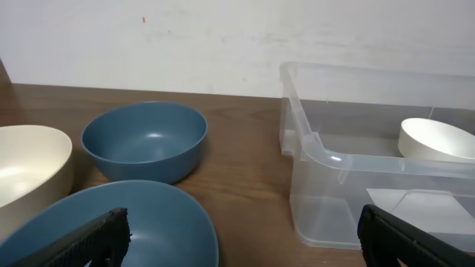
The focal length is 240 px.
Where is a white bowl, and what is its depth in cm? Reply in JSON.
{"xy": [35, 145], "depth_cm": 33.3}
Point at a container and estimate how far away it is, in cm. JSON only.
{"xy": [349, 104], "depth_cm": 43.9}
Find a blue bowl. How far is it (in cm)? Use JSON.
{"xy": [142, 139], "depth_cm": 40.1}
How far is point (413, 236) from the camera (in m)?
0.07
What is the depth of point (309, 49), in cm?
54.5
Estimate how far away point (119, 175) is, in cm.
29.0
